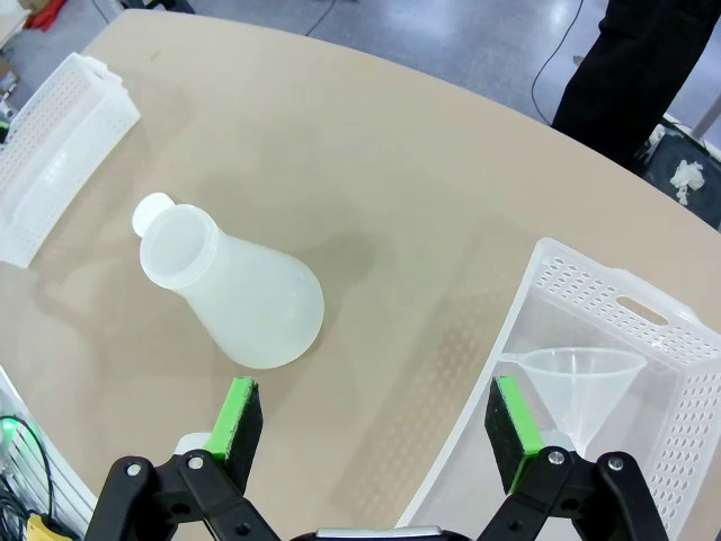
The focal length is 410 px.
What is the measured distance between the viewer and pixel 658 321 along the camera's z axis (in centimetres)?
31.7

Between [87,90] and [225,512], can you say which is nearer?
[225,512]

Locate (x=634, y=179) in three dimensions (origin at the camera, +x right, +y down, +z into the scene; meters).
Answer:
(0.292, -0.103, 0.363)

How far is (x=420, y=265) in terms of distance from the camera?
36.0 centimetres

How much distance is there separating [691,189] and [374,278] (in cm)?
102.6

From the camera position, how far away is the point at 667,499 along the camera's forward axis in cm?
23.1

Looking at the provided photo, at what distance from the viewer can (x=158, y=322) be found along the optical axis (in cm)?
37.5

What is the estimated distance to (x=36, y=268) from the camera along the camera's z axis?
424mm

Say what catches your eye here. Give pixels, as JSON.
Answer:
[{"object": "clear funnel", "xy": [573, 384]}]

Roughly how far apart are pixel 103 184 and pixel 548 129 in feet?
1.769

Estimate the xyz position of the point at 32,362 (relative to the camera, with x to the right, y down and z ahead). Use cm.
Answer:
(-41.2, 10.8, 38.3)

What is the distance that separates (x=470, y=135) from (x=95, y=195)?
45.9 centimetres

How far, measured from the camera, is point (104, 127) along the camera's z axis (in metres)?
0.426

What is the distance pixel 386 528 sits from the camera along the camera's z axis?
293mm

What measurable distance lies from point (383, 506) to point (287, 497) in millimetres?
82

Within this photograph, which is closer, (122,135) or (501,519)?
(501,519)

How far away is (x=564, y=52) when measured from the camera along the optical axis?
4.614 ft

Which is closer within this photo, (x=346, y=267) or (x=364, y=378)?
(x=364, y=378)
